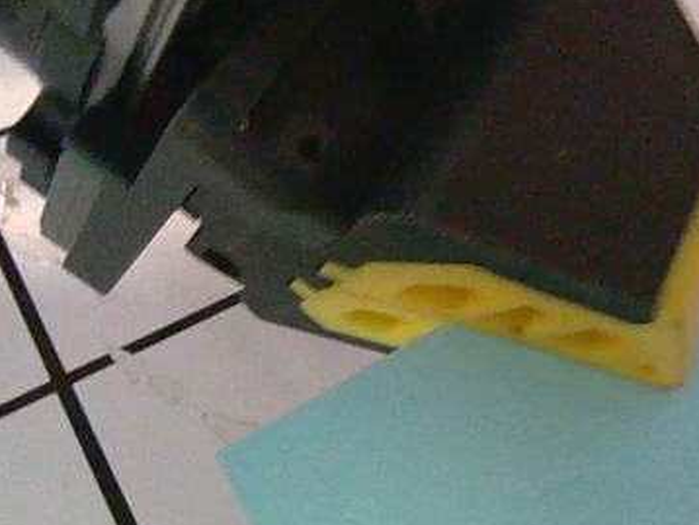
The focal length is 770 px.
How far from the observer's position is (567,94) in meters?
0.089

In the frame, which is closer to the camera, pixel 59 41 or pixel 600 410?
pixel 59 41

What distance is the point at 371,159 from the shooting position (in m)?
0.087

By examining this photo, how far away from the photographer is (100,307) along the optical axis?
0.204 metres

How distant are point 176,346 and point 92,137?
10.9 cm

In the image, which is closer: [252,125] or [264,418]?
[252,125]

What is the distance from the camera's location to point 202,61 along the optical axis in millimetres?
88

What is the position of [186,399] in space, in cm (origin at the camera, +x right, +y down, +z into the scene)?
(-3.9, 3.3, 18.4)

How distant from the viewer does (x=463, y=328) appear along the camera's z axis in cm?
10.7

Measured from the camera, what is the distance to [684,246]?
9.3 cm

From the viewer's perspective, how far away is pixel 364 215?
0.275ft

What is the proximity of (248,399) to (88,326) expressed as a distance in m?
0.048

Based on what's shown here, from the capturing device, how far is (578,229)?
8.6cm

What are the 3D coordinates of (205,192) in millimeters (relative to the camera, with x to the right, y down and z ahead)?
(-15, -7, 87)

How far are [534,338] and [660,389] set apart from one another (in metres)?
0.026

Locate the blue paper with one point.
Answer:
(657, 514)

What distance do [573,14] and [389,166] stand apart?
0.029 meters

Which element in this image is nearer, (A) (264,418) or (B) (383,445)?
(B) (383,445)
